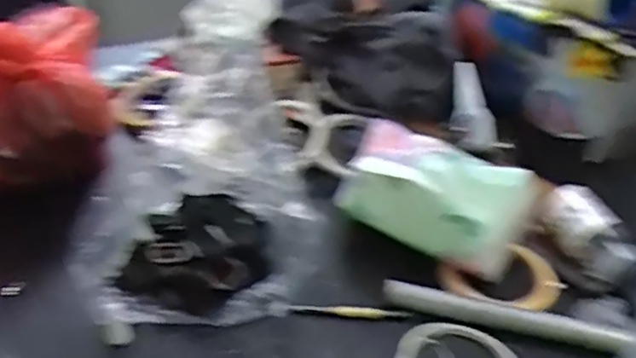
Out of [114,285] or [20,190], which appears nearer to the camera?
[114,285]

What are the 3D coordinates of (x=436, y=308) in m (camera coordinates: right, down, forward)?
(0.096, 0.105, 0.499)

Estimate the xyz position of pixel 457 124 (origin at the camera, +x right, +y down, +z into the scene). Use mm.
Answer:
(134, -52, 595)

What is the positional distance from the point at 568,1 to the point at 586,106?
101 mm

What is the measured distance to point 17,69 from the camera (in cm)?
52.3

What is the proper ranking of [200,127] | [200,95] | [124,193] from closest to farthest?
[124,193] < [200,95] < [200,127]

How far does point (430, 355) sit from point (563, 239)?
20.0 centimetres

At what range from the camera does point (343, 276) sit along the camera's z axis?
652 millimetres

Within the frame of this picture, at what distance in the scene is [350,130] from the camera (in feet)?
2.26

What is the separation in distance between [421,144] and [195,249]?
21.6 centimetres

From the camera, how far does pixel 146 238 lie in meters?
0.51

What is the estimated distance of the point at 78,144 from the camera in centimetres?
58.0

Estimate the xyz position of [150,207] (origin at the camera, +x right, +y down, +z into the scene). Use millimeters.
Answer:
(-147, 25, 541)

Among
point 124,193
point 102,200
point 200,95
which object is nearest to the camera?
point 102,200

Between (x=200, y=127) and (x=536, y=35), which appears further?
(x=200, y=127)

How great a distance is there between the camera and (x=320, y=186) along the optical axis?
632 mm

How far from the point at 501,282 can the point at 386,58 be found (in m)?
0.26

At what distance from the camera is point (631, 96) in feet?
1.81

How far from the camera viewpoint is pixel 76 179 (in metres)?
0.60

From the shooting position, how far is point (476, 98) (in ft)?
1.95

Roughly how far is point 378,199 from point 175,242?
17.7cm

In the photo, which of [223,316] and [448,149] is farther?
[448,149]

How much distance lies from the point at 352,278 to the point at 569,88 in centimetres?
28.7
